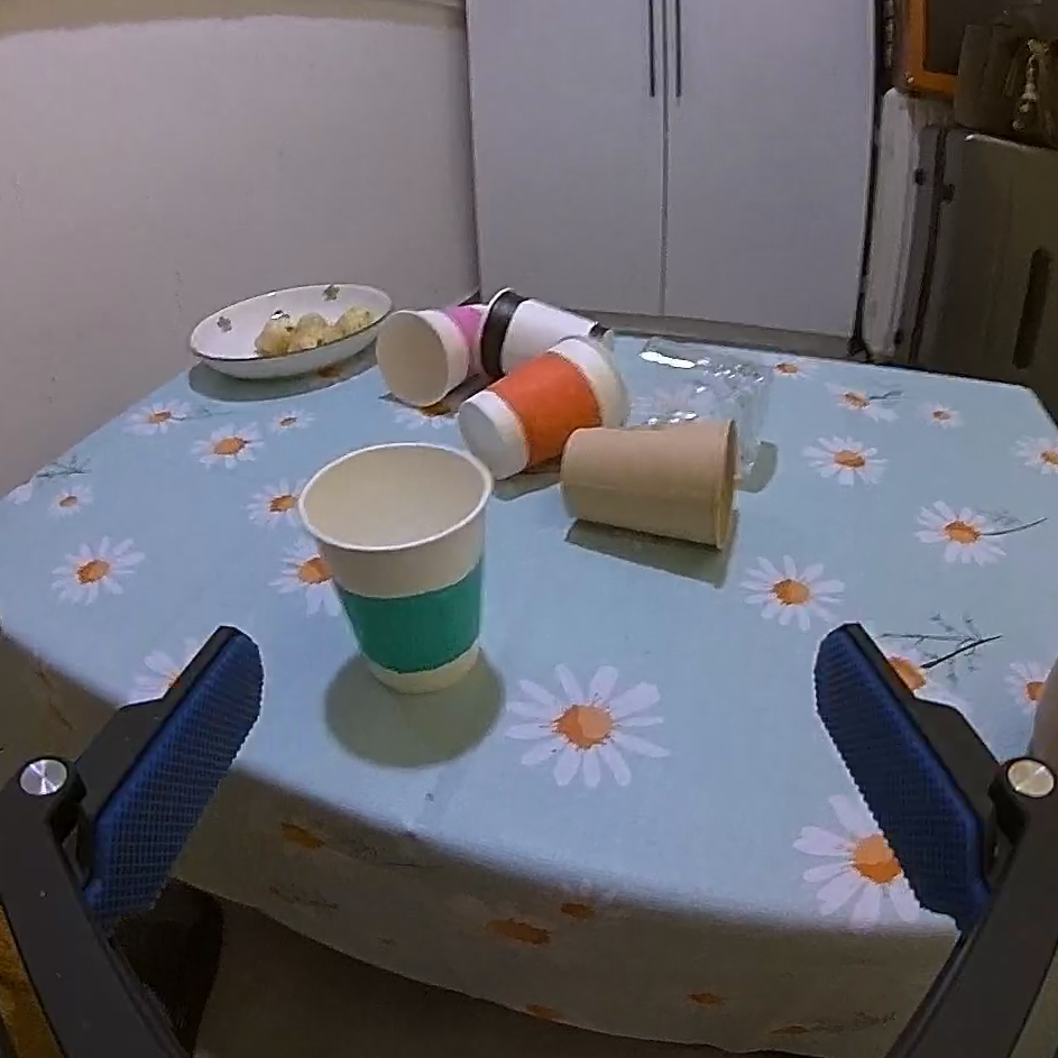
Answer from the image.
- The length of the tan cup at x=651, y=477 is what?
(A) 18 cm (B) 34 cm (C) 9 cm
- C
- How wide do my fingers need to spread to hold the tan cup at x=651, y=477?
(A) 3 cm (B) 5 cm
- B
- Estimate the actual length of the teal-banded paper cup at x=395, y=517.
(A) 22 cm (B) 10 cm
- B
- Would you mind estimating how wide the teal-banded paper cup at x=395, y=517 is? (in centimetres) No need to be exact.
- 6 cm
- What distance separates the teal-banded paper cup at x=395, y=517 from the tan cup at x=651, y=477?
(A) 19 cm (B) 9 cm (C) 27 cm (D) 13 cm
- D
